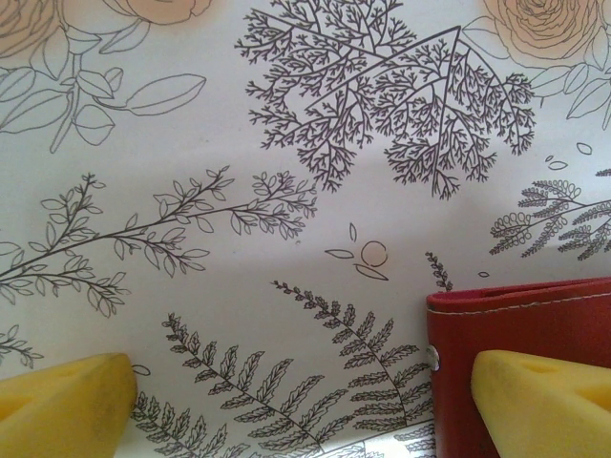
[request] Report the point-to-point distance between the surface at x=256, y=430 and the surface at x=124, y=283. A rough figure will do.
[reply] 0.05 m
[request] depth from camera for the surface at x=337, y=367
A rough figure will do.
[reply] 0.10 m
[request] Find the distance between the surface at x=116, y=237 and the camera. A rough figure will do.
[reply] 0.09 m
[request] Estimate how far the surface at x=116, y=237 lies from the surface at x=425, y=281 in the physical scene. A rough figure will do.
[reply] 0.08 m
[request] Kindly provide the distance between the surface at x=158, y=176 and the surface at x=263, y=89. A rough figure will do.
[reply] 0.04 m
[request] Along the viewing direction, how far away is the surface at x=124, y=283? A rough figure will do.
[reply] 0.09 m
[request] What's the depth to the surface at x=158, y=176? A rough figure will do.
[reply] 0.09 m
